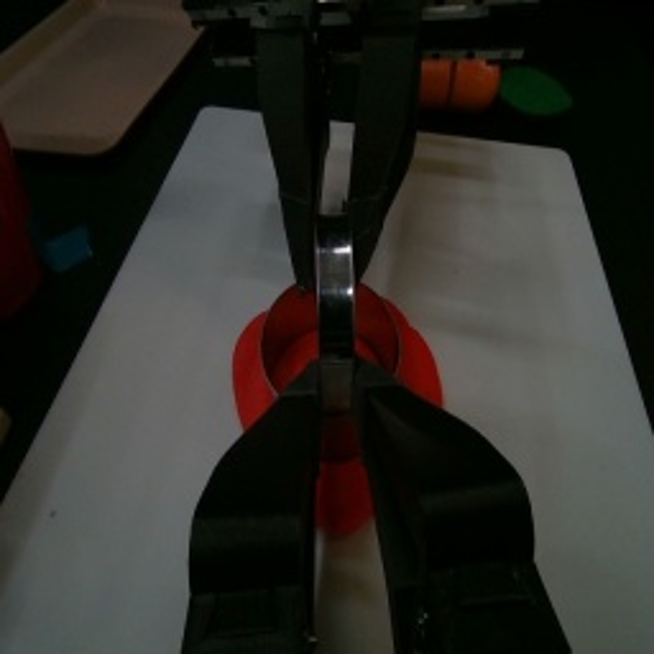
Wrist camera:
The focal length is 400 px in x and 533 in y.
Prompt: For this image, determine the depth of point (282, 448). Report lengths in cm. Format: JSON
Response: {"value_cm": 9.3}

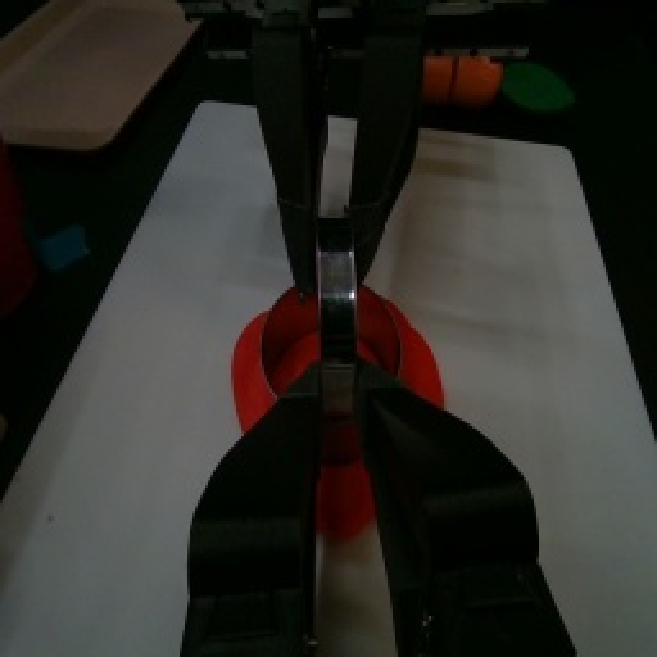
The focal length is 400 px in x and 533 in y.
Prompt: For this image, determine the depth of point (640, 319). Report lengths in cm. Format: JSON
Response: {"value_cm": 18.0}

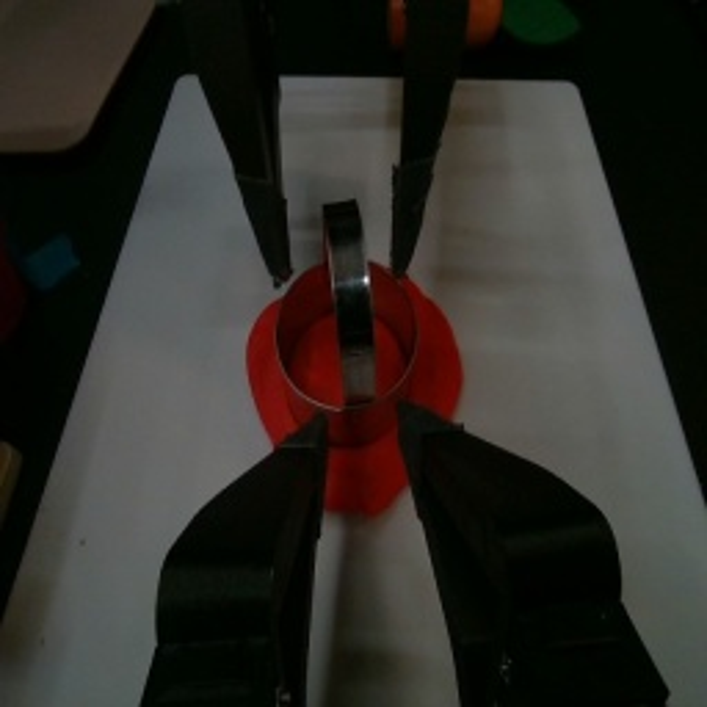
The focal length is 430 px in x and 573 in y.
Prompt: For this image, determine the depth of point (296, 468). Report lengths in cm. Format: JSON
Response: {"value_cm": 10.2}

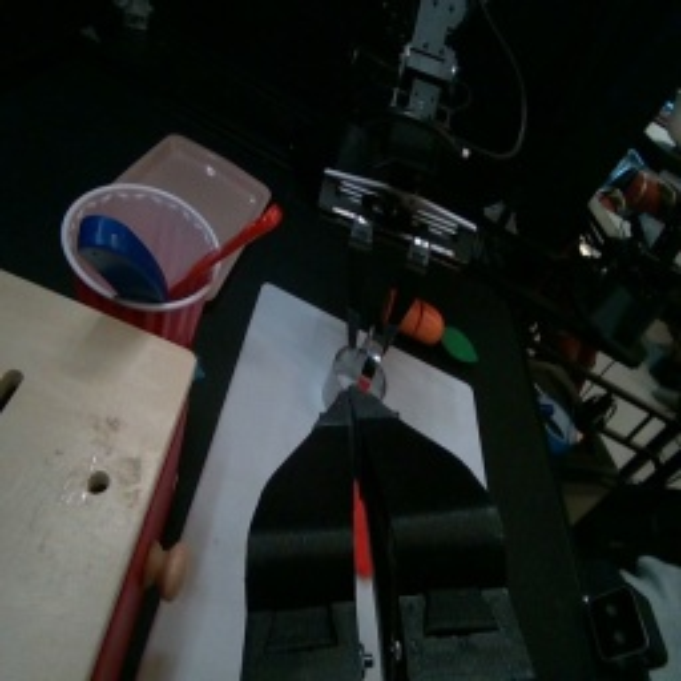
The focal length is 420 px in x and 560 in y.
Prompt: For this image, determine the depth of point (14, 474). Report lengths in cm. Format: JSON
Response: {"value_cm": 16.5}

